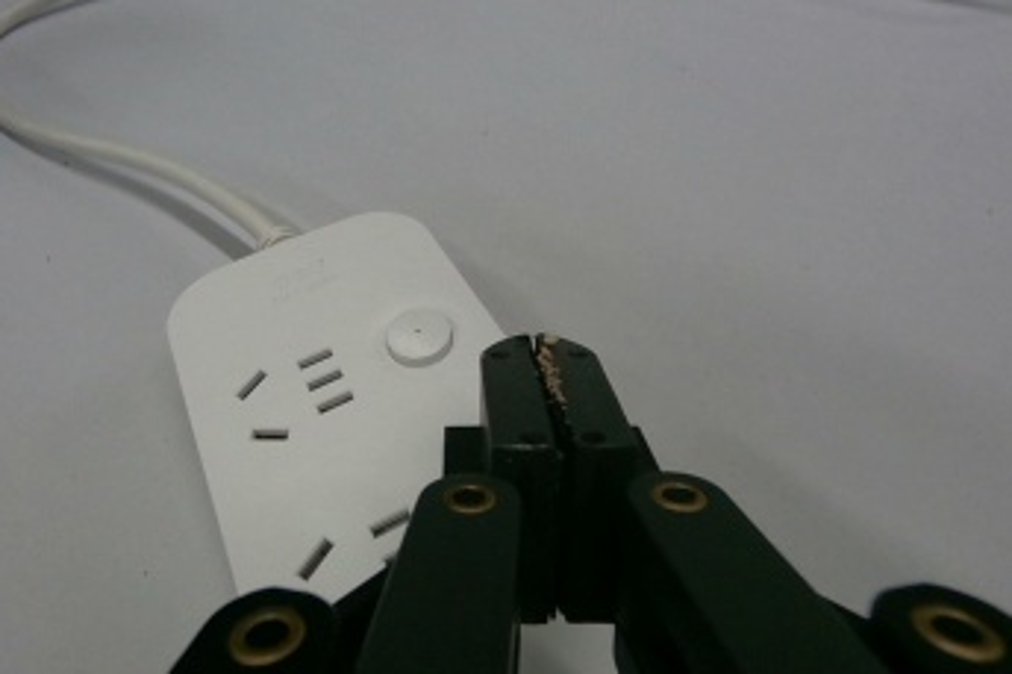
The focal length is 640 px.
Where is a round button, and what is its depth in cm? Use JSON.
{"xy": [422, 331], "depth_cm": 14.0}
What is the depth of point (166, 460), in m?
0.163
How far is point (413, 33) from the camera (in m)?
0.293
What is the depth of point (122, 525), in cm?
15.2
